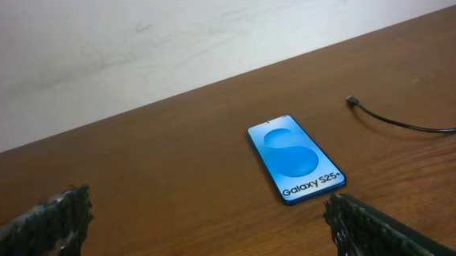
The breadth of the phone at (306, 175) is about 0.074 m.
The phone at (306, 175) has a depth from the camera of 0.305 m.
